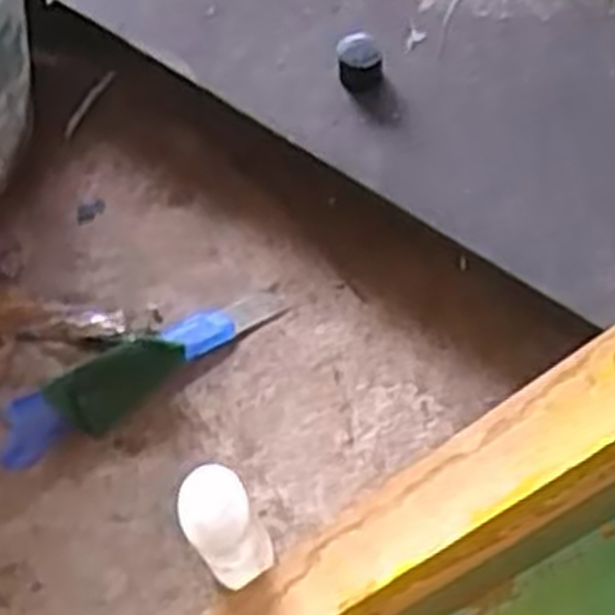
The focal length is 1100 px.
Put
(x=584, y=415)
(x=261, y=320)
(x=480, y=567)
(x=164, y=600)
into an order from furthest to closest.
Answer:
(x=261, y=320) → (x=164, y=600) → (x=480, y=567) → (x=584, y=415)

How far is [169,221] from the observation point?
25.99 inches

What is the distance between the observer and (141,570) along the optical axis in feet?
1.826

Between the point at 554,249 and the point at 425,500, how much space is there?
19.9 cm

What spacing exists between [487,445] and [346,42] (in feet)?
0.923

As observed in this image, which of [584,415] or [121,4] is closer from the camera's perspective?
[584,415]

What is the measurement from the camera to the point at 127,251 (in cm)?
65.2

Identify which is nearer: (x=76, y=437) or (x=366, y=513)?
(x=366, y=513)

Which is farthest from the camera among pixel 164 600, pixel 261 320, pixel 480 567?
pixel 261 320

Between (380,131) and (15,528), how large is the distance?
28.0 cm

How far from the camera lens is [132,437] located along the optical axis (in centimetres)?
58.9

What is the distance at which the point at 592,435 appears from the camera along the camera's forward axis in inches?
14.90

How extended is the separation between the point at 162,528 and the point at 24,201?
22.1 cm

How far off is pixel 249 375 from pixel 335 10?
0.733ft

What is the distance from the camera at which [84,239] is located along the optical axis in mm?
657

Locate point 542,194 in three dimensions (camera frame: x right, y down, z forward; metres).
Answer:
(0.126, -0.061, 0.583)

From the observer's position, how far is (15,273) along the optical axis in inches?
25.78

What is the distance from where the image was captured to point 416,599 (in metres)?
0.459

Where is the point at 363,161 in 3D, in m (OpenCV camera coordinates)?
(0.031, -0.079, 0.598)

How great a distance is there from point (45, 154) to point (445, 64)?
0.245 meters

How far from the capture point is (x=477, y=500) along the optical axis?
0.410 m

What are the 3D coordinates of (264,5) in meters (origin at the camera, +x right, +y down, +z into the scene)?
(-0.024, -0.178, 0.657)

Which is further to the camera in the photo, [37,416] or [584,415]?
[37,416]
